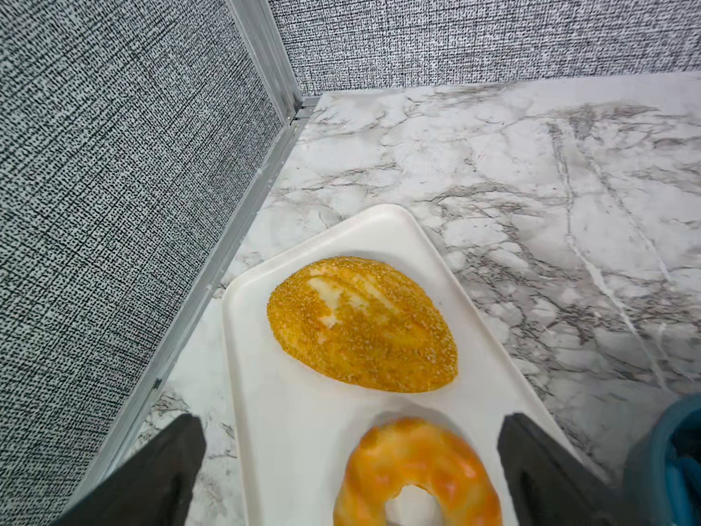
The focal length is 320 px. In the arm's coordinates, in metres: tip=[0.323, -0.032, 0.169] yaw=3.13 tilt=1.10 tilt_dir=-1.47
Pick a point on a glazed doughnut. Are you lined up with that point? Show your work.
Glazed doughnut: pixel (408, 452)
Going straight down, the gripper lands at: (391, 461)
Gap right in the picture ≈ 0.011 m
Gap up in the picture ≈ 0.004 m
Picture right, in the arm's axes = (cos(yaw), sin(yaw)) = (cos(3.13), sin(3.13)) = (-1.000, 0.012)
Picture up, in the arm's axes = (-sin(yaw), cos(yaw)) = (-0.012, -1.000)
Move = gap right × picture right + gap up × picture up = 0.011 × (-1.000, 0.012) + 0.004 × (-0.012, -1.000) = (-0.011, -0.004) m
Goal = tip + move = (0.323, -0.032) + (-0.011, -0.004) = (0.312, -0.036) m
Distance to move = √((-0.011)² + (-0.004)²) = 0.012 m
Lined up (within 0.02 m)? 0.012 < 0.02, so yes
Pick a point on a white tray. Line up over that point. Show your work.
White tray: pixel (304, 417)
Going straight down, the gripper lands at: (391, 461)
Gap right in the picture ≈ -0.070 m
Gap up in the picture ≈ 0.031 m
Picture right, in the arm's axes = (cos(yaw), sin(yaw)) = (cos(3.13), sin(3.13)) = (-1.000, 0.012)
Picture up, in the arm's axes = (-sin(yaw), cos(yaw)) = (-0.012, -1.000)
Move = gap right × picture right + gap up × picture up = -0.070 × (-1.000, 0.012) + 0.031 × (-0.012, -1.000) = (0.070, -0.032) m
Goal = tip + move = (0.323, -0.032) + (0.070, -0.032) = (0.393, -0.064) m
Distance to move = √(0.070² + (-0.032)²) = 0.077 m
Lined up already (within 0.02 m)? 0.077 ≥ 0.02, so no
